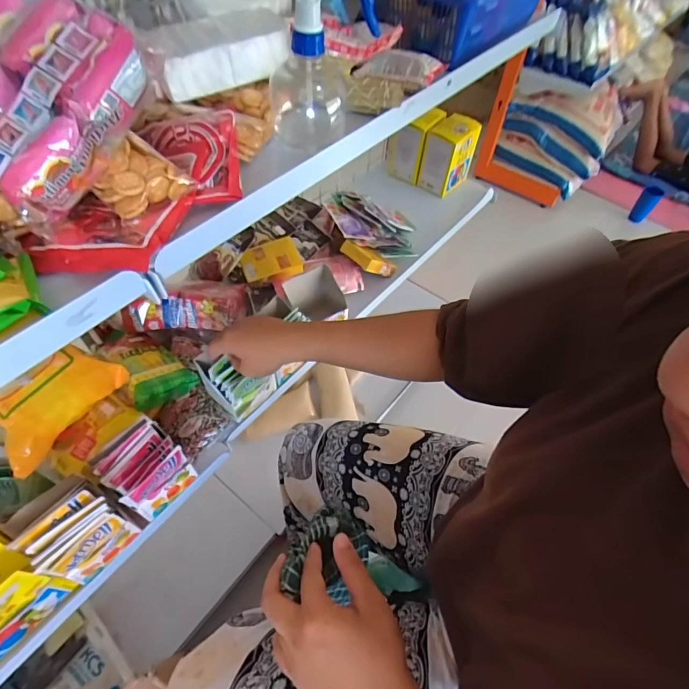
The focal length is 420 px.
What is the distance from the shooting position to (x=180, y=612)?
2.927 ft

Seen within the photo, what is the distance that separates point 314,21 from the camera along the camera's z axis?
16.09 inches

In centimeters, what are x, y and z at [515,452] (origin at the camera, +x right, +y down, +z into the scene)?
(13.8, 8.7, 33.7)

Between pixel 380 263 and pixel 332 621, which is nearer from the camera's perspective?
pixel 332 621

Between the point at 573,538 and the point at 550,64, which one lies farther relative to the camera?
the point at 550,64

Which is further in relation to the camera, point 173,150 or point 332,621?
point 173,150

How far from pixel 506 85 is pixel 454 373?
1.806 meters

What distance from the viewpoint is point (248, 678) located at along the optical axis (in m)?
0.428

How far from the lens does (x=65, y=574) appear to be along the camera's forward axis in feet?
1.506

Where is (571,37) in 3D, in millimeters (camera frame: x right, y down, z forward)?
(849, -1150, 1569)

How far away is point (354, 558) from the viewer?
348 millimetres

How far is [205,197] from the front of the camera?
38.2 centimetres

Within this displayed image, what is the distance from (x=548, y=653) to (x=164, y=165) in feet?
1.459

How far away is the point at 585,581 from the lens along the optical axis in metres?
0.241

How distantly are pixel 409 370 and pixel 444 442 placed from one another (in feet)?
0.552

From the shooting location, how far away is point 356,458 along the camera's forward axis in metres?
0.618

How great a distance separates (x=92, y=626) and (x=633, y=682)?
0.824 m

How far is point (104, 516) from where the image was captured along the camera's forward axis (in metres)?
0.460

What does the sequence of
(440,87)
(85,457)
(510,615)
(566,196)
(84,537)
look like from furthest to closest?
(566,196), (440,87), (85,457), (84,537), (510,615)

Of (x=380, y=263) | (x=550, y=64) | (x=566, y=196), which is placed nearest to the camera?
(x=380, y=263)

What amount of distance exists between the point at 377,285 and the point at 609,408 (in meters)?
0.597

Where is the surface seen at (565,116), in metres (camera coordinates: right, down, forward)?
(0.926, -0.953, 1.752)

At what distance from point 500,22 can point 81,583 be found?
3.109 ft
